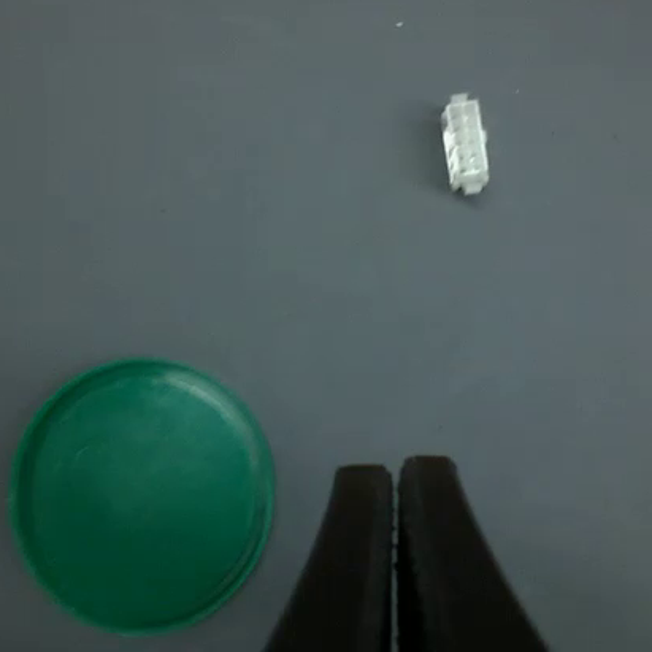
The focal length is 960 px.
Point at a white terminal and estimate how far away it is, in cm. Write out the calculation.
Location: (465, 137)
Edges: (461, 93), (469, 193)
Span in pixels = √((469 − 461)² + (193 − 93)²) = 100 px
Physical span ≈ 3.3 cm
Distance from the camera = focal length × physical span ÷ span in pixels = 960 × 3.3 ÷ 100 = 31.7 cm
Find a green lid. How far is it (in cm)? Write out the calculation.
Location: (141, 492)
Edges: (81, 616), (201, 375)
Span in pixels = √((201 − 81)² + (616 − 375)²) = 269 px
Physical span ≈ 8.9 cm
Distance from the camera = focal length × physical span ÷ span in pixels = 960 × 8.9 ÷ 269 = 31.8 cm
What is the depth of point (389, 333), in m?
0.32
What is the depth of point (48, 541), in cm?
32.7
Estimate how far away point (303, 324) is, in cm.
32.5
